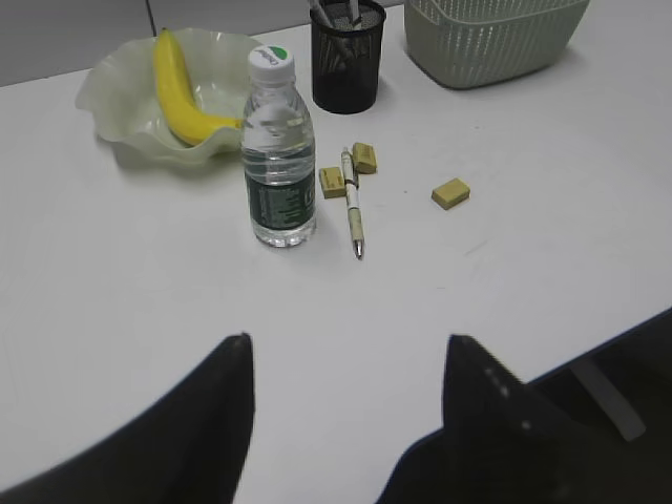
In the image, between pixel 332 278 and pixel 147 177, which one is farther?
pixel 147 177

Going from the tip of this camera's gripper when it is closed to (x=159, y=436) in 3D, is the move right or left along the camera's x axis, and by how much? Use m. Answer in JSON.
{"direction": "left", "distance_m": 0.029}

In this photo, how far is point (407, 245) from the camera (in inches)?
18.13

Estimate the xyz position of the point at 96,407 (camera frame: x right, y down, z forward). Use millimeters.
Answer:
(-164, 119, 355)

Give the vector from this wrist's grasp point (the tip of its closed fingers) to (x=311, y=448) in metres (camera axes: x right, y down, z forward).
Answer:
(-0.019, 0.106, 0.220)

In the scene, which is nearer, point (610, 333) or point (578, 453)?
point (578, 453)

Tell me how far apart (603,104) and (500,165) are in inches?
7.27

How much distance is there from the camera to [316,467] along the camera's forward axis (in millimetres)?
333

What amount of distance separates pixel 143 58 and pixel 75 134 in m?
0.112

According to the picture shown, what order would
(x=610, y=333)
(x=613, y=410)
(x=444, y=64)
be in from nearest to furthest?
(x=610, y=333) < (x=444, y=64) < (x=613, y=410)

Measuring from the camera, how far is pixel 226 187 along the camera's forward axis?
504 mm

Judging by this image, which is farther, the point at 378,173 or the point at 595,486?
the point at 378,173

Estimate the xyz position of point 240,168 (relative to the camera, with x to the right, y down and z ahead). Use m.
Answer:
(-0.097, -0.065, 0.523)

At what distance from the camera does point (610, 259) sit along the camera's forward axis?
1.498 ft

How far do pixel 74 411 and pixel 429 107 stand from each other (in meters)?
0.464

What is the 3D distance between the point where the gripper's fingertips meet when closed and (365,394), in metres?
0.260

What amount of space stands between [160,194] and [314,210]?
156 millimetres

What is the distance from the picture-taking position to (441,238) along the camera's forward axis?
0.466 meters

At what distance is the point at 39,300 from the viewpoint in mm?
411

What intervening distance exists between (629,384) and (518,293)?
0.809 meters

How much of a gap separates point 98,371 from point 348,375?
0.179 meters

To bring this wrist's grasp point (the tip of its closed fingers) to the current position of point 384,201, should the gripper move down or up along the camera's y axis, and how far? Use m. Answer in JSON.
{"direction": "up", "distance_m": 0.066}

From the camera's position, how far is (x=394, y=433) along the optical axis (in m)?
0.349

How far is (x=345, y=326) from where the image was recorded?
0.403 metres

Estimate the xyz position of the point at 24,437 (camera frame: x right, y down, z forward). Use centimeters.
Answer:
(-20.4, 13.4, 34.0)

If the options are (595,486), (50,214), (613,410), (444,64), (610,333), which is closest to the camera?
(595,486)

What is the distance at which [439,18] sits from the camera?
1.884ft
